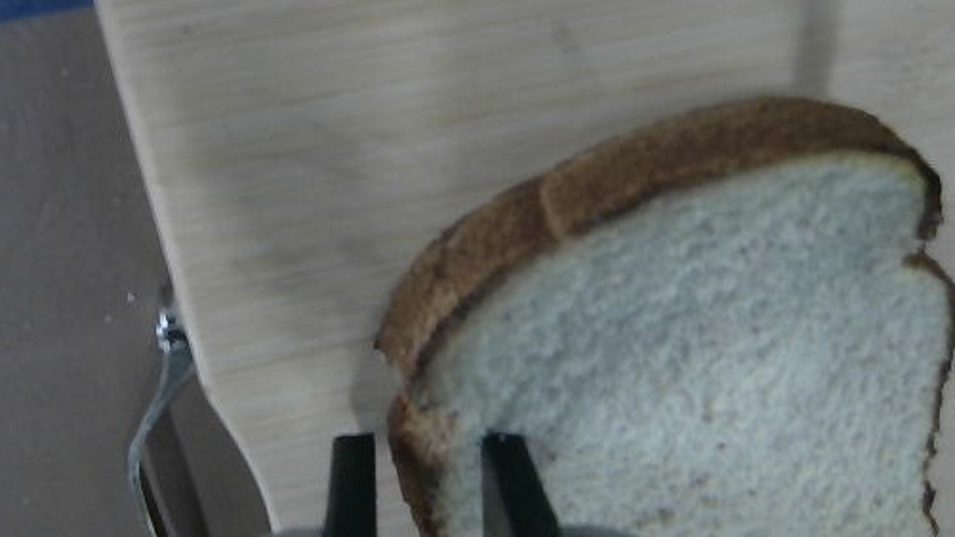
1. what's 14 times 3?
14 times 3 is 42.
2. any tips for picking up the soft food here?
pinch it gently by the crust so it doesn't get squashed or torn.
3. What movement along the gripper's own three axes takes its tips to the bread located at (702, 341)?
Right: 4.4 cm; up: 3.2 cm; back: 1.1 cm.
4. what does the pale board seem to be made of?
it looks like it's made of light wood.
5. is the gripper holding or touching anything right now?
its jaws are at the edge of a slice of bread, with one on either side of the crust.
